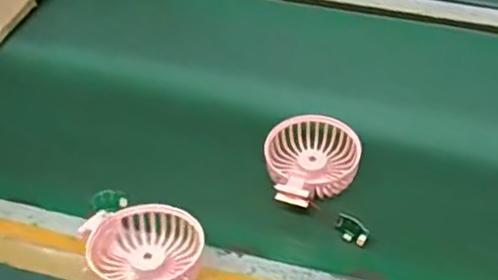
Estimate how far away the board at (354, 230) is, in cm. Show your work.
Opposite edges: (335, 223), (369, 236)
Real size ≈ 3.2 cm
Size in pixels = sqrt((369 - 335)^2 + (236 - 223)^2) = 36 px
Focal length ≈ 630 px
Depth = focal length * real size / size in pixels = 630 * 3.2 / 36 = 56.0 cm
